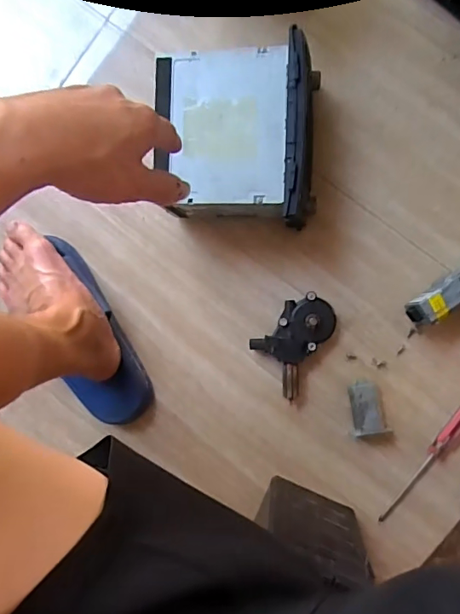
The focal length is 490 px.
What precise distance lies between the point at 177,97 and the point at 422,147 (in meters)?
0.321

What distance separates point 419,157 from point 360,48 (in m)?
0.165

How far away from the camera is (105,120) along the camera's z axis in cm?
28.9

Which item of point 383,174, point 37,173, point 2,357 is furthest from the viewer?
point 383,174

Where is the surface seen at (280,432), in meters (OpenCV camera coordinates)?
(0.069, 0.172, 0.666)

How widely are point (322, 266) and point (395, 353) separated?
151 millimetres

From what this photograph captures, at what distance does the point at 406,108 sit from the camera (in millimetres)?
633

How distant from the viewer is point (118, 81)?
0.664 m

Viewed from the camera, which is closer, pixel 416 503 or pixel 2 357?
pixel 2 357

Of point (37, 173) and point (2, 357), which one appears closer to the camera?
point (37, 173)

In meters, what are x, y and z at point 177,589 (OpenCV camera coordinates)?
(-0.037, 0.199, 0.343)

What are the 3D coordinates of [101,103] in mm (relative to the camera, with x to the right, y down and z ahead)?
(-78, -124, 295)

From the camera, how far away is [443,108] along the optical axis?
0.625m

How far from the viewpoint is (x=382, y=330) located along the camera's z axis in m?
0.644

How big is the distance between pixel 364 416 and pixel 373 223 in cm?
25.1

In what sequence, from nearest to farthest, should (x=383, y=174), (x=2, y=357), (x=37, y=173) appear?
1. (x=37, y=173)
2. (x=2, y=357)
3. (x=383, y=174)

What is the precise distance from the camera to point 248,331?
2.181ft

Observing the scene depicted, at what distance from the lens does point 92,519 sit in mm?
335

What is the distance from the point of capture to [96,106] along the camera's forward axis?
291 millimetres

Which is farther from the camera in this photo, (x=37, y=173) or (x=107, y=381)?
(x=107, y=381)

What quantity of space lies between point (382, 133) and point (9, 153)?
0.520 meters

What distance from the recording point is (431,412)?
25.50 inches

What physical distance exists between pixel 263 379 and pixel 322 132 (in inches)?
13.23
